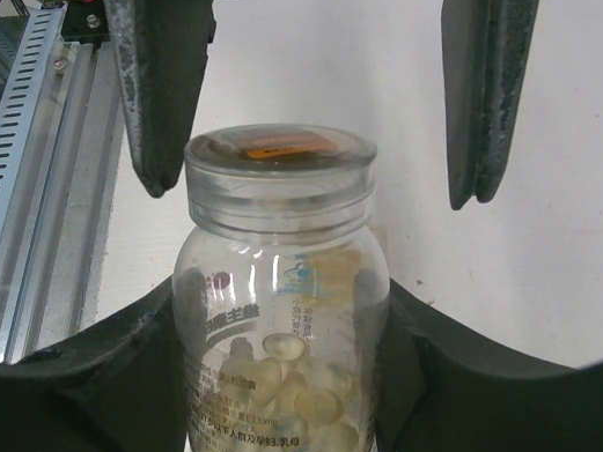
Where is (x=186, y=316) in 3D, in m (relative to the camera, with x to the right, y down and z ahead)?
(-0.025, 0.019, 0.096)

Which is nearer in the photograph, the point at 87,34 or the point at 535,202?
the point at 535,202

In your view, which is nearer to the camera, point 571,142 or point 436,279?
point 436,279

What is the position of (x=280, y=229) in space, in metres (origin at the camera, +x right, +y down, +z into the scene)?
(-0.004, 0.001, 0.081)

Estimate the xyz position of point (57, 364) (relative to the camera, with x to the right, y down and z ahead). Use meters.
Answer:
(-0.037, 0.021, 0.067)

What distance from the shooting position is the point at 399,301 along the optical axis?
0.356 ft

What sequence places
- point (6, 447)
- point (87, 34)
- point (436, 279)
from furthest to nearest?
1. point (87, 34)
2. point (436, 279)
3. point (6, 447)

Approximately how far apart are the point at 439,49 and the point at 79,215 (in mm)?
345

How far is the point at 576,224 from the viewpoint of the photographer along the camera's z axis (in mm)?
332

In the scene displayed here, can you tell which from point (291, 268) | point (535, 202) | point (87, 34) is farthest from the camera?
point (87, 34)

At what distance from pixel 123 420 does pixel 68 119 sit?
1.293 feet

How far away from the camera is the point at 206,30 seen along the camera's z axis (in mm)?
132

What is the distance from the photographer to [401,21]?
1.399 feet

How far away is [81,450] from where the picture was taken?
61 mm

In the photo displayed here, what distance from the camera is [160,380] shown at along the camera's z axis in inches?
3.74

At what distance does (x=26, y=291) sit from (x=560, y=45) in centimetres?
49.3

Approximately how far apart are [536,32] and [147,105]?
1.418 feet

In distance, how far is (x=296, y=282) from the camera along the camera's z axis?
8.5 centimetres

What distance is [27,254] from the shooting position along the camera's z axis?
1.127 feet

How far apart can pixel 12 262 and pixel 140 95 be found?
1.052 ft

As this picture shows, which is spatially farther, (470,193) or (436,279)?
(436,279)

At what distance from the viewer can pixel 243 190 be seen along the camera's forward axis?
0.260ft

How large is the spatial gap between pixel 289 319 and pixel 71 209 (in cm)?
33.2
